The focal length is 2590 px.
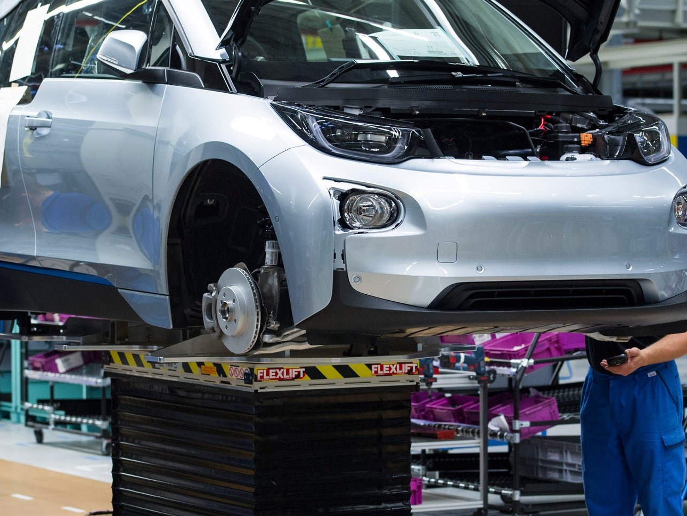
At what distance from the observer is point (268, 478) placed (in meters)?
8.48

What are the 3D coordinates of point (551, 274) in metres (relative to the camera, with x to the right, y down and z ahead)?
(0.57, 0.04, 7.09)

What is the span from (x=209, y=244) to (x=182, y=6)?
76 centimetres

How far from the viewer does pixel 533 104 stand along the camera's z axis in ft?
25.0

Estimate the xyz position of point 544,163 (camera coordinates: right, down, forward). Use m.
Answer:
(0.56, -0.27, 7.29)

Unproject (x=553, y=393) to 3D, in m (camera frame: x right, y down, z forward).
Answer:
(1.20, 0.77, 14.87)

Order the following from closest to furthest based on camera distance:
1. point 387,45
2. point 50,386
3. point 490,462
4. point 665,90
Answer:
point 387,45 → point 490,462 → point 50,386 → point 665,90

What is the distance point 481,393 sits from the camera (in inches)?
521

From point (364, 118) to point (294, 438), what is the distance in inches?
67.9

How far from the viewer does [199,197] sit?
26.2 ft

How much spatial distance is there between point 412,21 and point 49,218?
1.51 metres

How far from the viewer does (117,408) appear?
32.5ft

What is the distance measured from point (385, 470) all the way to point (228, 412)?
598 millimetres

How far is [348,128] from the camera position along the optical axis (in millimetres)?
7089

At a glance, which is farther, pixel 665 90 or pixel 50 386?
pixel 665 90

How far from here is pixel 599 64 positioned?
8.92 meters

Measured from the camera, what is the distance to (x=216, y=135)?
24.4 feet

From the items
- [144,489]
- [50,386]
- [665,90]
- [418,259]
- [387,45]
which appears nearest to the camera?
[418,259]

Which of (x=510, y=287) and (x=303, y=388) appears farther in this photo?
(x=303, y=388)

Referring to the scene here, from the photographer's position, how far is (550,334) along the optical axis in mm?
14328

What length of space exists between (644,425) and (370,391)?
4.00 ft

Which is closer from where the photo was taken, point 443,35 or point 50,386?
point 443,35

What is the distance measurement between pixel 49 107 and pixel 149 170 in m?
1.11
